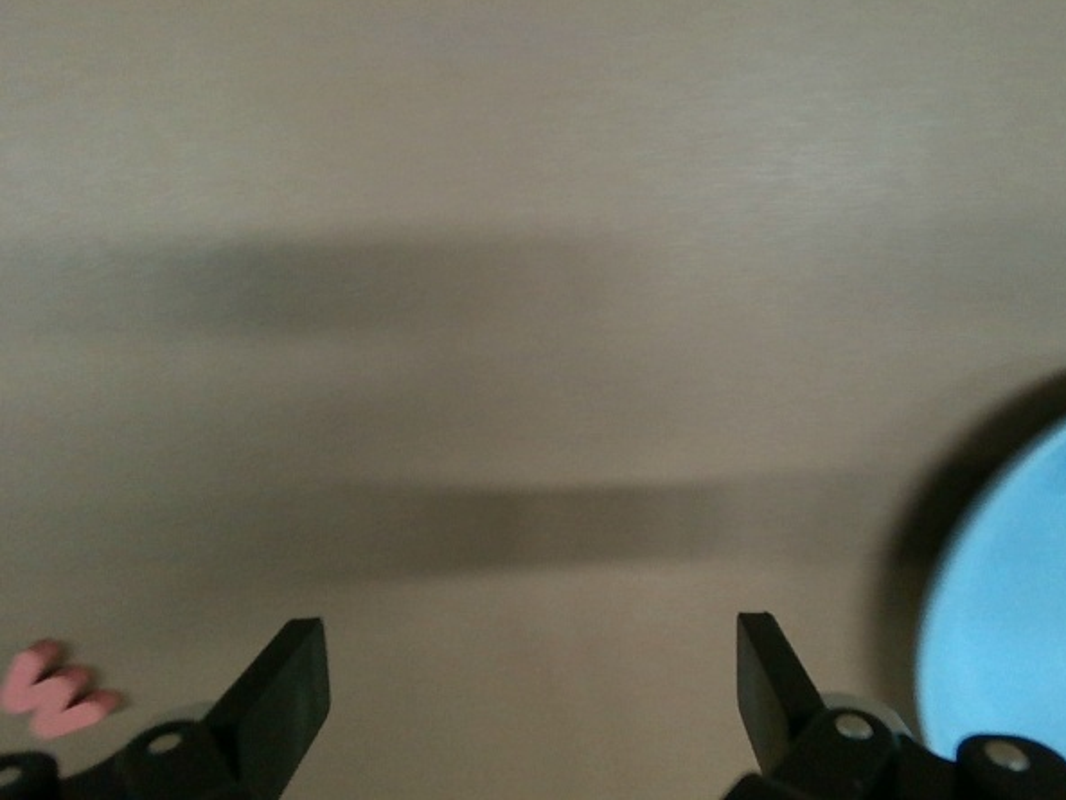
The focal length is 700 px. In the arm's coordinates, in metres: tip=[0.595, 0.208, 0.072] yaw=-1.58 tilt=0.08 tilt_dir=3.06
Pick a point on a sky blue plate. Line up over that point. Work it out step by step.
Sky blue plate: pixel (1036, 639)
Spot straight below the gripper: (546, 501)
Error right in the picture ≈ 0.174 m
Error up in the picture ≈ -0.052 m
Picture right, in the arm's axes = (cos(yaw), sin(yaw)) = (cos(-1.58), sin(-1.58)) = (-0.009, -1.000)
Picture up, in the arm's axes = (-sin(yaw), cos(yaw)) = (1.000, -0.009)
Move = error right * picture right + error up * picture up = 0.174 * (-0.009, -1.000) + (-0.052) * (1.000, -0.009) = (-0.054, -0.174) m
New position = tip + move = (0.595, 0.208) + (-0.054, -0.174) = (0.541, 0.034) m
Length of the move = sqrt((-0.054)^2 + (-0.174)^2) = 0.182 m
Lined up before the move (within 0.02 m)? 0.182 >= 0.02, so no
